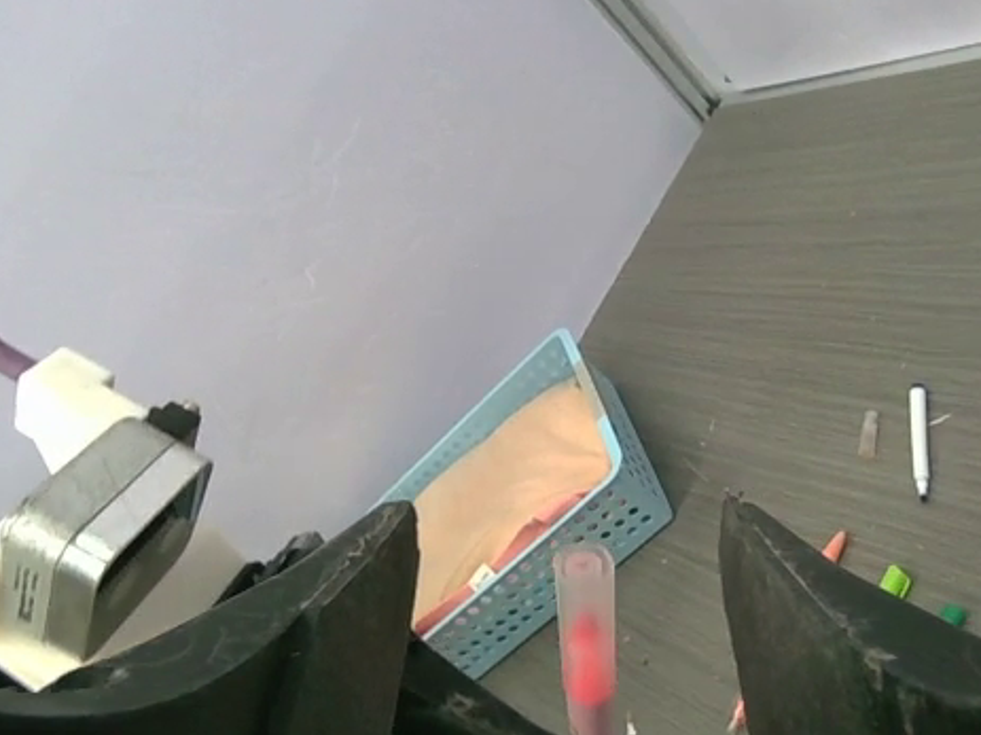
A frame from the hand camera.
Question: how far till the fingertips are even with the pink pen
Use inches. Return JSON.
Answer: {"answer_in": 0.2}

